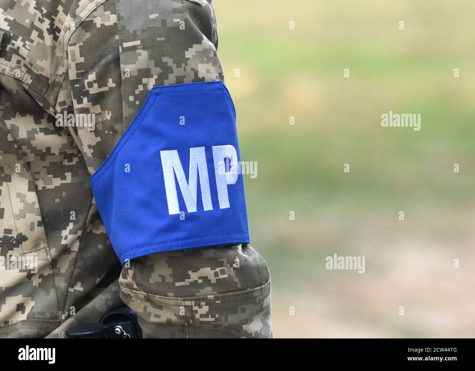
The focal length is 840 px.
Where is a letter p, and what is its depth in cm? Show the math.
Pixel: (226, 175)
Opposite edges: (224, 208), (225, 145)
Apparent size = √((225 − 224)² + (208 − 145)²) = 63 px
Actual size ≈ 6.7 cm
Depth = focal length × actual size ÷ apparent size = 840 × 6.7 ÷ 63 = 89.3 cm
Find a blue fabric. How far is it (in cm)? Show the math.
Pixel: (148, 167)
Opposite edges: (145, 254), (204, 82)
Apparent size = √((204 − 145)² + (254 − 82)²) = 182 px
Actual size ≈ 18.9 cm
Depth = focal length × actual size ÷ apparent size = 840 × 18.9 ÷ 182 = 87.2 cm
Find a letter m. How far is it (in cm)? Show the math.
Pixel: (185, 186)
Opposite edges: (176, 150), (191, 212)
Apparent size = √((191 − 176)² + (212 − 150)²) = 64 px
Actual size ≈ 6.7 cm
Depth = focal length × actual size ÷ apparent size = 840 × 6.7 ÷ 64 = 87.9 cm
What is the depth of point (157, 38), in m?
0.888
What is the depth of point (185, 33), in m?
0.896
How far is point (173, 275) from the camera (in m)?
0.886
